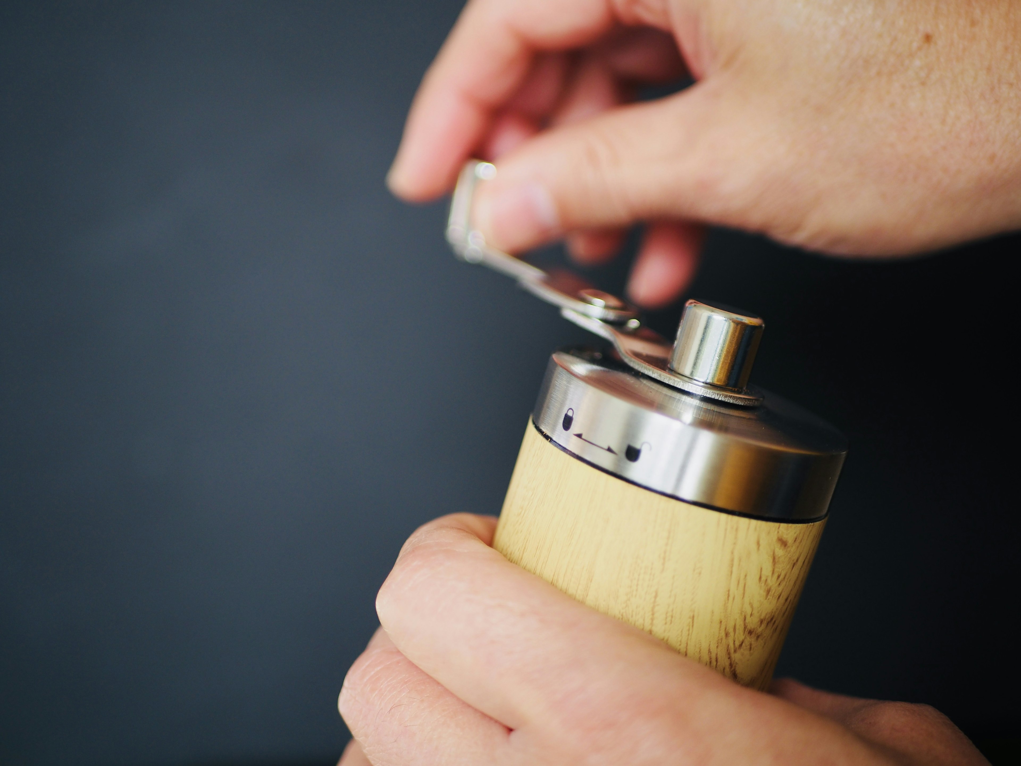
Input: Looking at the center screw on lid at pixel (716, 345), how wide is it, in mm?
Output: 13 mm wide.
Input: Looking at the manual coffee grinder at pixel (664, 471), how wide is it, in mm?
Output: 47 mm wide.
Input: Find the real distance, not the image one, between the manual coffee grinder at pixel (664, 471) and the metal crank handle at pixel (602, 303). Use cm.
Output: Around 5.3 cm, point to point.
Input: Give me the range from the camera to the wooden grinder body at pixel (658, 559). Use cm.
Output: 13.8 cm.
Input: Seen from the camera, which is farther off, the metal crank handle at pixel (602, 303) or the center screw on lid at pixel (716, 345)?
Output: The metal crank handle is further away.
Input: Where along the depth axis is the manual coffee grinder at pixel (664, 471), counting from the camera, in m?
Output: Somewhere near 0.136 m.
